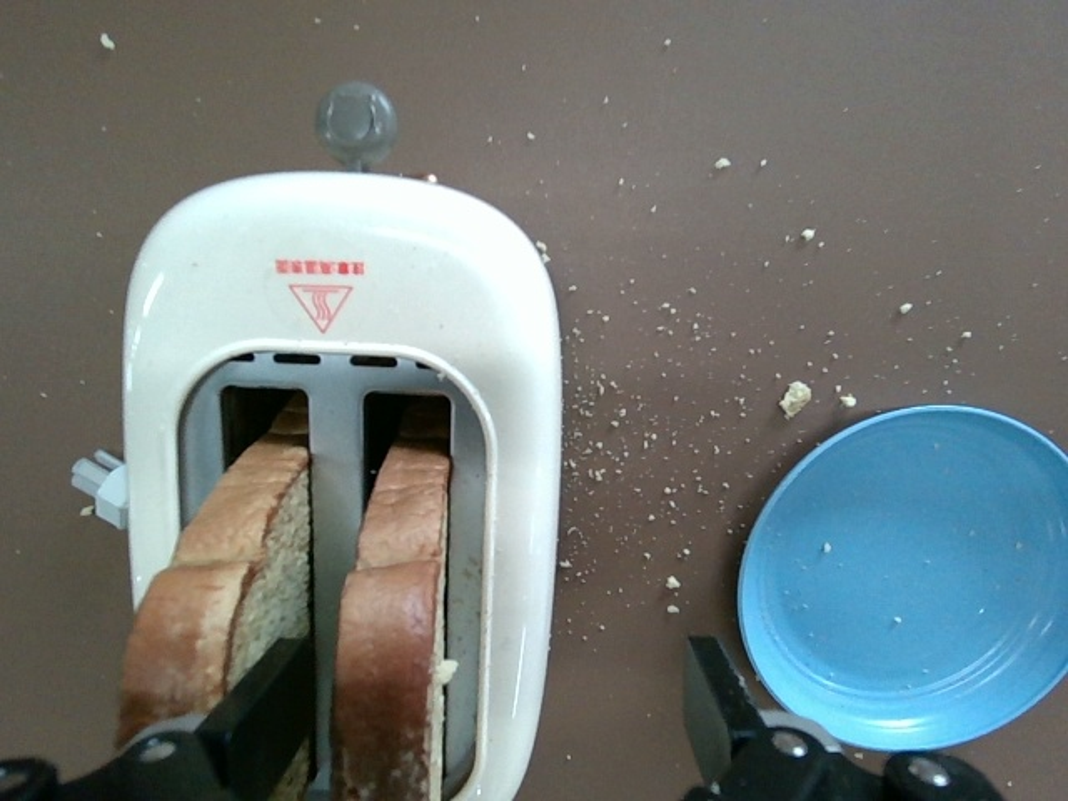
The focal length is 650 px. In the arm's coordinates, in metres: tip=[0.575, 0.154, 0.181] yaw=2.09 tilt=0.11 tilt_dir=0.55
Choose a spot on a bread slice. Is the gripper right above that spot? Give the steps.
Bread slice: pixel (391, 629)
Going straight down, the gripper lands at: (505, 596)
Offset right in the picture ≈ -0.020 m
Offset up in the picture ≈ 0.024 m (measured in the arm's xy plane; from this camera angle, the point appears below the landing spot)
Picture right, in the arm's axes = (cos(yaw), sin(yaw)) = (cos(2.09), sin(2.09)) = (-0.496, 0.868)
Picture up, in the arm's axes = (-sin(yaw), cos(yaw)) = (-0.868, -0.496)
Move = offset right * picture right + offset up * picture up = -0.020 * (-0.496, 0.868) + 0.024 * (-0.868, -0.496) = (-0.011, -0.029) m
New position = tip + move = (0.575, 0.154) + (-0.011, -0.029) = (0.564, 0.125) m
Distance to move = sqrt((-0.011)^2 + (-0.029)^2) = 0.031 m
Lined up (within 0.02 m)? 0.031 >= 0.02, so no
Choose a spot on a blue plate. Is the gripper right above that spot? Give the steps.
Blue plate: pixel (903, 591)
Going straight down, the gripper lands at: (505, 596)
Offset right in the picture ≈ 0.216 m
Offset up in the picture ≈ -0.084 m
Picture right, in the arm's axes = (cos(yaw), sin(yaw)) = (cos(2.09), sin(2.09)) = (-0.496, 0.868)
Picture up, in the arm's axes = (-sin(yaw), cos(yaw)) = (-0.868, -0.496)
Move = offset right * picture right + offset up * picture up = 0.216 * (-0.496, 0.868) + (-0.084) * (-0.868, -0.496) = (-0.034, 0.229) m
New position = tip + move = (0.575, 0.154) + (-0.034, 0.229) = (0.541, 0.383) m
Distance to move = sqrt((-0.034)^2 + 0.229^2) = 0.232 m
Lined up (within 0.02 m)? 0.232 >= 0.02, so no
